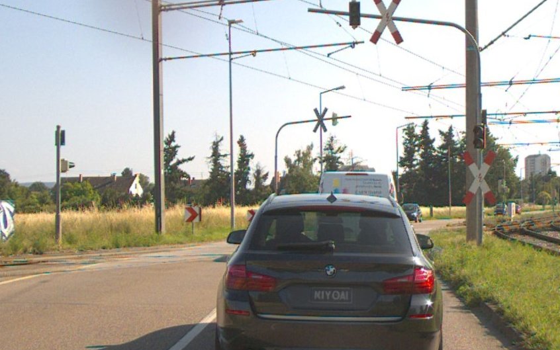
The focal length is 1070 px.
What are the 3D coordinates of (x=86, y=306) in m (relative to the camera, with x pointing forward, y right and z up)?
(13.92, -2.49, -1.61)

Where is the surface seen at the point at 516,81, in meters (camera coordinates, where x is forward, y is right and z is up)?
(56.27, 12.58, 4.75)

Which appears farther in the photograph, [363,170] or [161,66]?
[161,66]

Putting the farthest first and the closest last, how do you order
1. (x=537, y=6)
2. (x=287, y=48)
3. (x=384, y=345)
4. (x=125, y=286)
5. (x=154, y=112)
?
1. (x=154, y=112)
2. (x=287, y=48)
3. (x=537, y=6)
4. (x=125, y=286)
5. (x=384, y=345)

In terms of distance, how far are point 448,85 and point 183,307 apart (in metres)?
45.2

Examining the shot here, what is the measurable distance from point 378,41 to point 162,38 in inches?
478

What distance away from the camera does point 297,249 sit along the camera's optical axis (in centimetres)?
784

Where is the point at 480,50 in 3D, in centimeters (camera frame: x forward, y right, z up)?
(2928, 555, 328)

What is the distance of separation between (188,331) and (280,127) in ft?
147

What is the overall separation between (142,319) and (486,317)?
415cm

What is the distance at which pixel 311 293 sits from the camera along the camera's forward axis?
7.93m

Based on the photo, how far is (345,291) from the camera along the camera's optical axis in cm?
786

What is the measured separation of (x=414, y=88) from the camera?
5782 cm

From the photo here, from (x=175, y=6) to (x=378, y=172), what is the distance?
553 inches

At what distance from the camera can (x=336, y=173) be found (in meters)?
23.8

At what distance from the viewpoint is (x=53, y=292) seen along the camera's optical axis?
15.6 meters

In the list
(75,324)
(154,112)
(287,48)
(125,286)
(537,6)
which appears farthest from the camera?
(154,112)

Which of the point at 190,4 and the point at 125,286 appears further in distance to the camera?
the point at 190,4

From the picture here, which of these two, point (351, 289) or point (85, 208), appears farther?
point (85, 208)

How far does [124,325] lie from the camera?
12040 millimetres

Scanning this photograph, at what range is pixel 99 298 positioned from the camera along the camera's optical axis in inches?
587

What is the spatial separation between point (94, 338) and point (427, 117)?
4796 cm

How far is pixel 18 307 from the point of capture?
13.7m
